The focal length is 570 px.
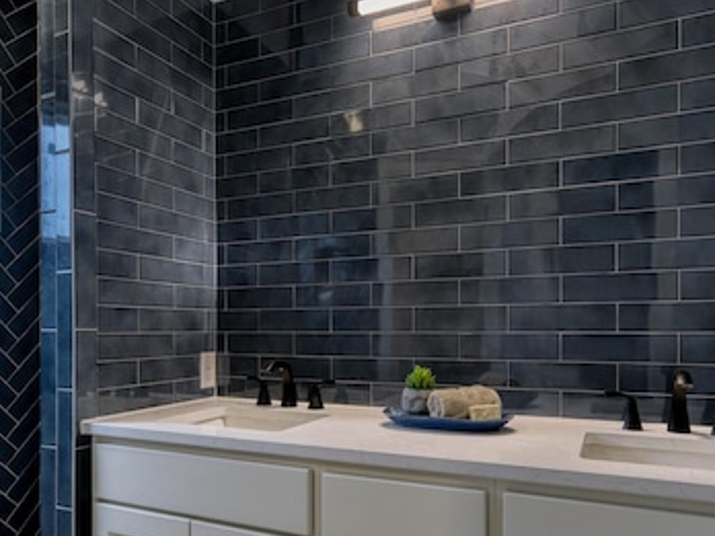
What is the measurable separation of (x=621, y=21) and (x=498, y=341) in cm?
97

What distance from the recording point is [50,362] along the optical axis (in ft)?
5.20

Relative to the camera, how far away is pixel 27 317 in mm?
2466

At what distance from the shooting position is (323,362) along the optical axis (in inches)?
79.0

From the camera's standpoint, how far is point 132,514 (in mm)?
1479

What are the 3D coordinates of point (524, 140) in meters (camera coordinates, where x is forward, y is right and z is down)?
(1.79, 0.50, -0.38)

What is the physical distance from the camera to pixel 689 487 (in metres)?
0.98

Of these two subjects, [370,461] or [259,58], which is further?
[259,58]

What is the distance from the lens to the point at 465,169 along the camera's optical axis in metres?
1.86

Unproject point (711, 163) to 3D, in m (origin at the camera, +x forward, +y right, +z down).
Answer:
(1.58, 0.94, -0.27)

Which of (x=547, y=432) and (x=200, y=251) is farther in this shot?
(x=200, y=251)

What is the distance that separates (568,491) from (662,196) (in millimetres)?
929

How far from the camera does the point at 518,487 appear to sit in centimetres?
112

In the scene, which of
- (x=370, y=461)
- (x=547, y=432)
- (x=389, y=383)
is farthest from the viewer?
(x=389, y=383)

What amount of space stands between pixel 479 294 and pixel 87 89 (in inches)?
51.8

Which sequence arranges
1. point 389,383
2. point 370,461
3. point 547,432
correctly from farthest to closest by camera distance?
point 389,383, point 547,432, point 370,461

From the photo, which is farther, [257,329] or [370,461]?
[257,329]

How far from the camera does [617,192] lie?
166 centimetres

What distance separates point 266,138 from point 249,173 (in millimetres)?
142

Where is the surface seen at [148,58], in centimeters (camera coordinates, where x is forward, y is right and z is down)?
(196, -70, -69)

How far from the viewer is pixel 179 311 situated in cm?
200

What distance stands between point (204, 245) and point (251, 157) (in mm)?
378

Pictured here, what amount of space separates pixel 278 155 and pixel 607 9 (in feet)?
3.71
